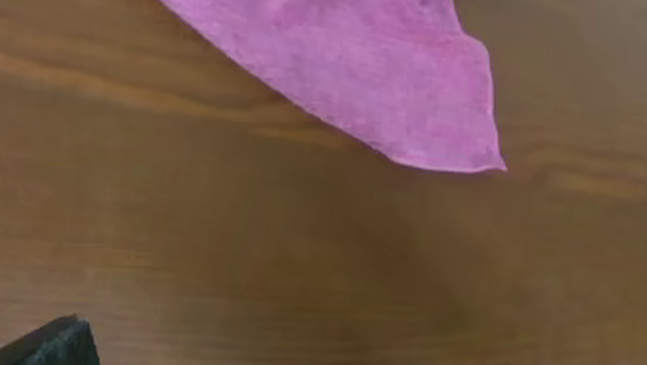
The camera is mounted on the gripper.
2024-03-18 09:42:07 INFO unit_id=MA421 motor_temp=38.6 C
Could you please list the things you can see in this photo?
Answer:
A pink-purple cloth, a brown wooden surface and a dark object at the bottom left corner are in view.
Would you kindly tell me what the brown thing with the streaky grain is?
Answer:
It is a wooden surface, such as a tabletop.
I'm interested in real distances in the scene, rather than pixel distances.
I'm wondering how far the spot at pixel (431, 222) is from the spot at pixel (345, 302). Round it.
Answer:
about 8 cm
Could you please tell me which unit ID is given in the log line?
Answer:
The unit ID in the log line is MA421.
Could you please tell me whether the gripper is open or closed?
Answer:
Can't tell from this view
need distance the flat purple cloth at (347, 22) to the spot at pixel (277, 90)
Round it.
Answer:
about 9 cm
